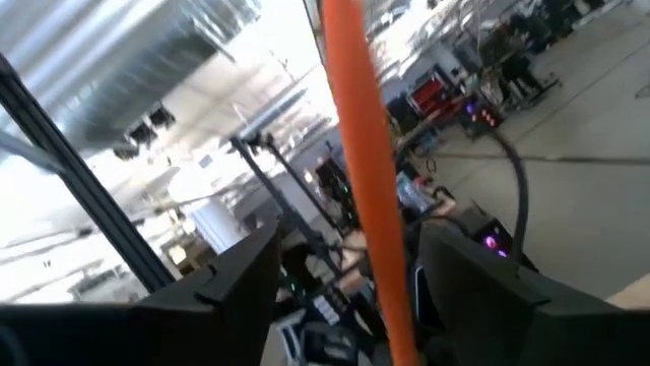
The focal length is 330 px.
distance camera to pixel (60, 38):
182.0 centimetres
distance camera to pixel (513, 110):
490.1 centimetres
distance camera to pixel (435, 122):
494.4 centimetres
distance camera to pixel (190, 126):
382.8 centimetres
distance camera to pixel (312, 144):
467.9 centimetres
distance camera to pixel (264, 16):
274.9 centimetres
